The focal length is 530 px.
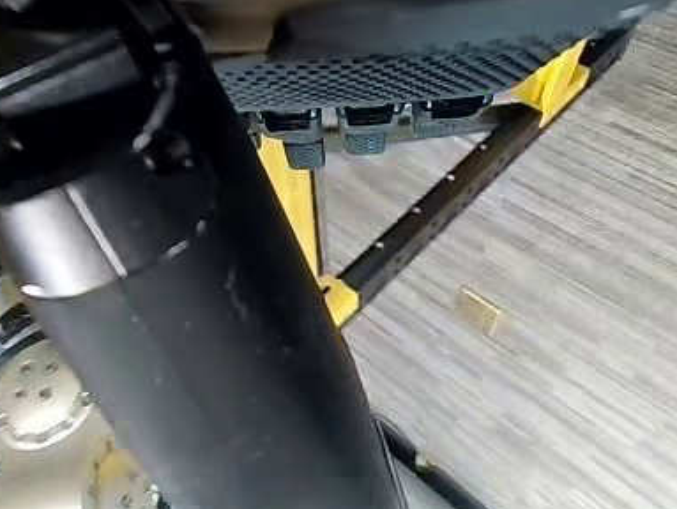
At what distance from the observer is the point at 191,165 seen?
0.208 ft

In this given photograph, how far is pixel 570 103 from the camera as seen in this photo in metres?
0.656

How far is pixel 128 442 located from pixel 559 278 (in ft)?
3.445

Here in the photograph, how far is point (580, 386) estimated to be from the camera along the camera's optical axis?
3.824ft

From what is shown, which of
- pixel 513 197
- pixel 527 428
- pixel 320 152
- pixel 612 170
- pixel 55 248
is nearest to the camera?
pixel 55 248

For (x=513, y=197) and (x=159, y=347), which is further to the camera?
(x=513, y=197)

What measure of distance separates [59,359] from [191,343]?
19.4 cm

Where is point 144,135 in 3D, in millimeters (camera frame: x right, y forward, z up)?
(-22, 61, 13)

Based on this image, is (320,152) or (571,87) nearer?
(320,152)

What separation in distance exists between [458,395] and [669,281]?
811 mm

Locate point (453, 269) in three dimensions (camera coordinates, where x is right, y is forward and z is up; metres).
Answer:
(0.260, 1.237, -0.036)

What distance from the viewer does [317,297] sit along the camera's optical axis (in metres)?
0.083

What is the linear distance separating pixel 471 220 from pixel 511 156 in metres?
0.500

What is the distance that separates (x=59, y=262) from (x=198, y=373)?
0.023 meters

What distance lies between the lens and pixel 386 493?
0.100 metres

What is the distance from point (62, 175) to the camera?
60 millimetres

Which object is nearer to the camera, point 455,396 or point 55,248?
point 55,248

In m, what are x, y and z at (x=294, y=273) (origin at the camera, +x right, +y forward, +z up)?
(-0.007, 0.077, -0.003)

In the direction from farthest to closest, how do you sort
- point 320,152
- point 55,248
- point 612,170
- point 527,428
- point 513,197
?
point 527,428 → point 513,197 → point 612,170 → point 320,152 → point 55,248

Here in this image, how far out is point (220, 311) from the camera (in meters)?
0.069

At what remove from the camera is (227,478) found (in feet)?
0.255

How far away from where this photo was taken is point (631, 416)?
1.110 metres

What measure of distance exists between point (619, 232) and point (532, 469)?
919 mm
